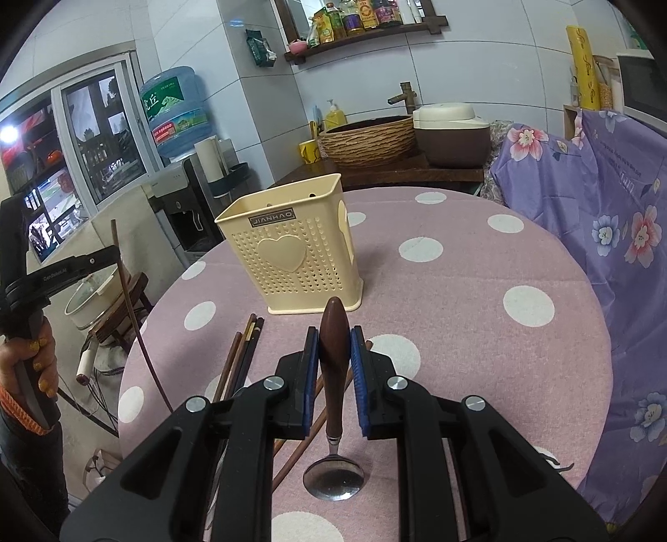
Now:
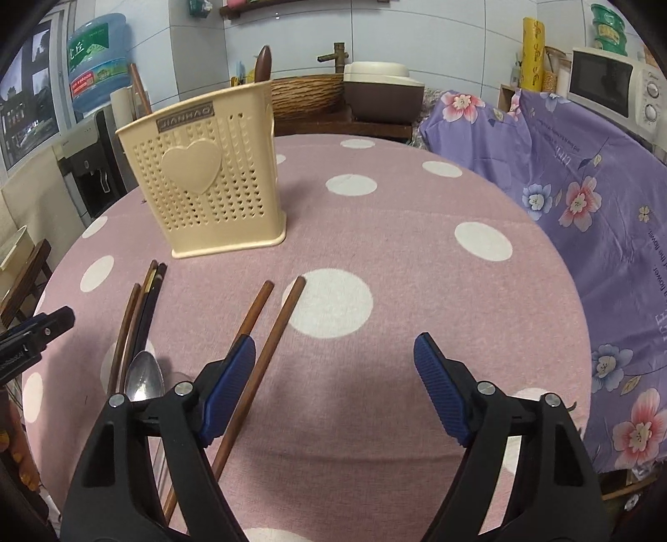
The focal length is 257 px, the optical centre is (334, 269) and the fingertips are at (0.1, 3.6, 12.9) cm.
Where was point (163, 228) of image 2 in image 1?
[260, 291]
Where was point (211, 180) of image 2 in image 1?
[298, 263]
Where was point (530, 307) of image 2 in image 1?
[556, 372]
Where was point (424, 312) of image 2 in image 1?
[458, 375]
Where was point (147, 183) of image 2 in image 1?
[246, 260]
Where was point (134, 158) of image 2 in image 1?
[233, 242]
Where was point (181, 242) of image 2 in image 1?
[276, 303]
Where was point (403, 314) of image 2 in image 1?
[441, 375]
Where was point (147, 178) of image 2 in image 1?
[246, 257]
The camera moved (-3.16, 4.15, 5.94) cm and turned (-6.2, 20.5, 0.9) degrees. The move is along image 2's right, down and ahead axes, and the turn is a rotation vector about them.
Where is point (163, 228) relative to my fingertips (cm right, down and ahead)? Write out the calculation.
Match in image 1: (260, 291)
Lens distortion: too large to triangulate
Depth by eye ≈ 22.0 cm
Right of the camera ≈ -17.7 cm
Down from the camera ≈ -4.2 cm
Offset = (right, down, depth) - fingertips = (-17.7, -4.2, 22.0) - (0.1, 3.6, 12.9) = (-17.8, -7.8, 9.1) cm
Between the fingers? no
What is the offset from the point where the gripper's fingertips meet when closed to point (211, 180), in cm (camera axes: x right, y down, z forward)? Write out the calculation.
Match in image 1: (298, 263)
Lens distortion: too large to triangulate
Depth by eye ≈ 19.2 cm
Right of the camera ≈ -10.5 cm
Down from the camera ≈ -7.6 cm
Offset = (right, down, depth) - fingertips = (-10.5, -7.6, 19.2) - (0.1, 3.6, 12.9) = (-10.6, -11.2, 6.3) cm
Between the fingers? no
